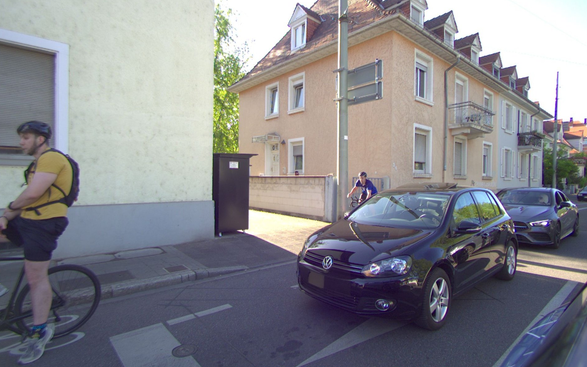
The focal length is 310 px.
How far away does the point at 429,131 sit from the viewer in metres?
14.4

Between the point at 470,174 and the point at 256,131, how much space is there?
12602mm

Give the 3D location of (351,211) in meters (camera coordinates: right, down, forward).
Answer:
(0.88, 0.41, 4.68)

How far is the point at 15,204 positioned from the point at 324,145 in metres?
13.0

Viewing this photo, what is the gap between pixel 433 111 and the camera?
14.3 m

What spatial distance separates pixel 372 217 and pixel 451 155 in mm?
13061

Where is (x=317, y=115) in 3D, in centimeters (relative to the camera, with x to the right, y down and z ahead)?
(116, -324, 1521)

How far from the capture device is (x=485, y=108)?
16.0m

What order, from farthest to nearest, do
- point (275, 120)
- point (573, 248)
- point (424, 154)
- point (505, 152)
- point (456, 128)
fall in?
point (505, 152) > point (275, 120) > point (456, 128) > point (424, 154) > point (573, 248)

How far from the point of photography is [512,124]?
2251 cm

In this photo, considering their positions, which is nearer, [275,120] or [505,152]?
[275,120]

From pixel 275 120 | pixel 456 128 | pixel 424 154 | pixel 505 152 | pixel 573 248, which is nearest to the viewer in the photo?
pixel 573 248

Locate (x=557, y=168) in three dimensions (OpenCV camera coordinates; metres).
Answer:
(26.14, -1.39, 30.90)

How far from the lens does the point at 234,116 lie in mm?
29892

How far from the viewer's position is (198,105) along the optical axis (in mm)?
6930

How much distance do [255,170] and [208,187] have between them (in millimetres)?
12353

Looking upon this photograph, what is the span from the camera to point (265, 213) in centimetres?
1171

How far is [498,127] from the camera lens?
20.2 metres

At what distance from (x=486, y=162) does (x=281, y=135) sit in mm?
13509

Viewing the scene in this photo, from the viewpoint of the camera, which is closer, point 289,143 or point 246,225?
point 246,225

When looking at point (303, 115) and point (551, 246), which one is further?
point (303, 115)

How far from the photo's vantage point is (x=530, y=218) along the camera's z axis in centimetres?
723

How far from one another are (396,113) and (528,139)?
59.2 feet
